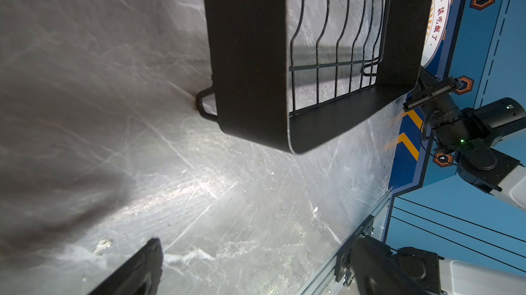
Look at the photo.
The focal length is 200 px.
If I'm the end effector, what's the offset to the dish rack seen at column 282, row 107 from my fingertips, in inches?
0.4 to the right; 2.5 up; 0.3 forward
